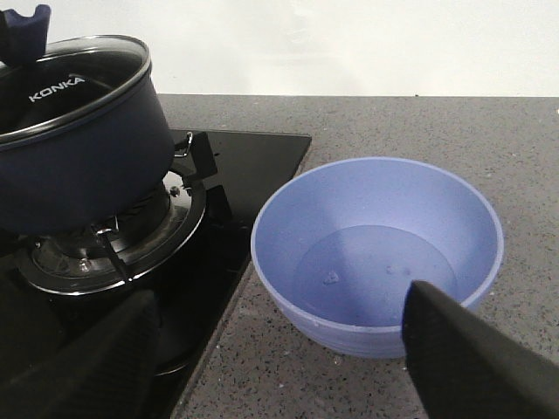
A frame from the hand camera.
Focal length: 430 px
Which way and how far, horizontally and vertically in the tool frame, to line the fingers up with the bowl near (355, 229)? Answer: right: 6cm, then down: 7cm
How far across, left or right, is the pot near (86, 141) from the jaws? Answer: left: 13cm
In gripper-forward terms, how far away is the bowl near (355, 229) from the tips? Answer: roughly 21cm
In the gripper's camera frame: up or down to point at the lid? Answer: up
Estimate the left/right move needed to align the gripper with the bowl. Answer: right: 6cm
